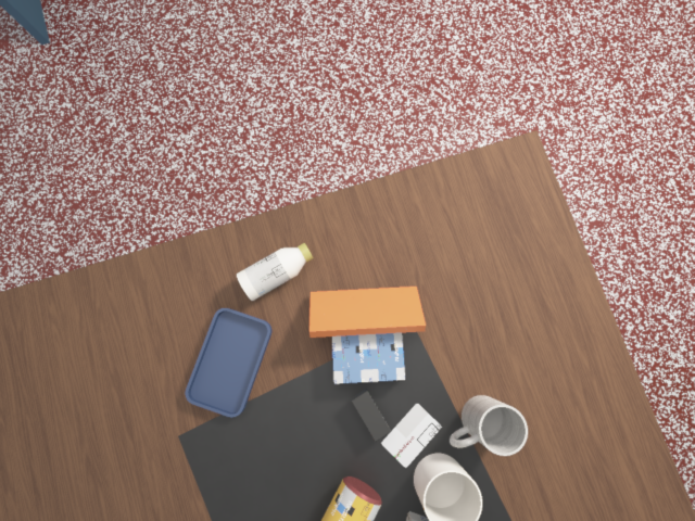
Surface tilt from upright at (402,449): 90 deg
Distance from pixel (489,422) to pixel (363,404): 20.7 cm
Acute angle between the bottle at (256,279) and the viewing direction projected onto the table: 58 deg
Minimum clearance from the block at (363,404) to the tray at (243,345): 15.7 cm
